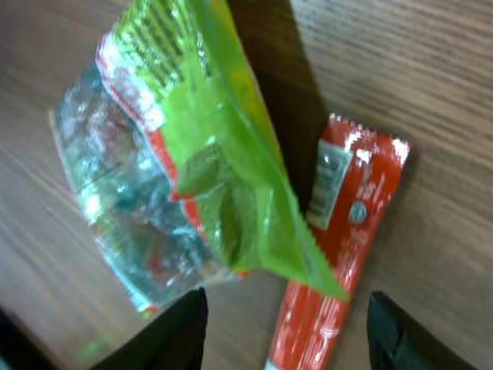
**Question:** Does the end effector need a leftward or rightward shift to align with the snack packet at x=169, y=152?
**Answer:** left

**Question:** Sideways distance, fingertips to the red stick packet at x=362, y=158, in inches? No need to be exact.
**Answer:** 1 in right

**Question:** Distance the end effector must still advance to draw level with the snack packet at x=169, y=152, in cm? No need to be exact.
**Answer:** approximately 6 cm

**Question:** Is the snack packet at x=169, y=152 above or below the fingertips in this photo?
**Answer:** above

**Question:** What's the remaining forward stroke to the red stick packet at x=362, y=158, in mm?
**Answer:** approximately 44 mm

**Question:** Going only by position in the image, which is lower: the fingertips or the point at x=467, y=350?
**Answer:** the point at x=467, y=350

